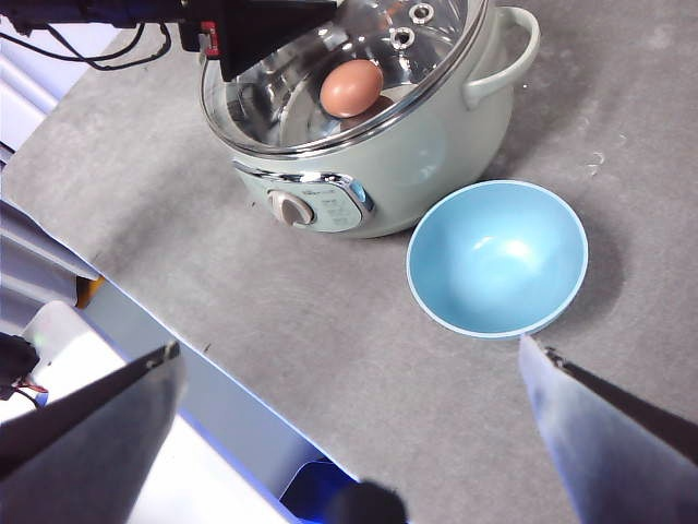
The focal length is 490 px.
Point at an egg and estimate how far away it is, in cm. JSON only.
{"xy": [351, 88], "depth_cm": 41.8}
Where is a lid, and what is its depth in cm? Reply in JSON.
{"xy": [273, 97], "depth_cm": 46.0}
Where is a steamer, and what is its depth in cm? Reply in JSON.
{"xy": [416, 165], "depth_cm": 34.9}
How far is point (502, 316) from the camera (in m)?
0.35
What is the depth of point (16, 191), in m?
0.70
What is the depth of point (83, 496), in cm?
8.8
